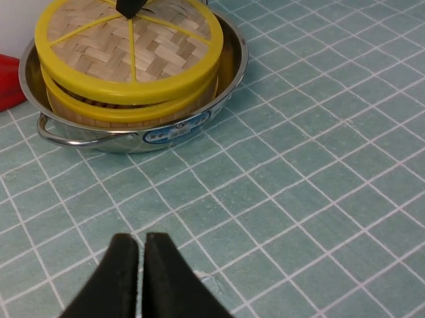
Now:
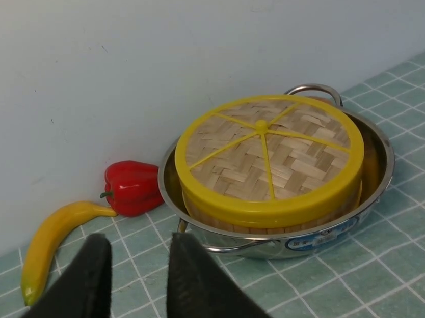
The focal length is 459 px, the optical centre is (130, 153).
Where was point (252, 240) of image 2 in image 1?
[111, 133]
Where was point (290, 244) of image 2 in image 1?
[147, 137]
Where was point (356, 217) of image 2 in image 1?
[208, 111]
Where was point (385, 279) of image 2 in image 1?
[229, 168]
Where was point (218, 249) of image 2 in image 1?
[78, 142]
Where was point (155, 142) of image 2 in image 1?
[17, 33]
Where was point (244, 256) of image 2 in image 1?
[105, 151]
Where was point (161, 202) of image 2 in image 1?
[23, 100]
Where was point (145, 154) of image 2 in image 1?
[6, 46]
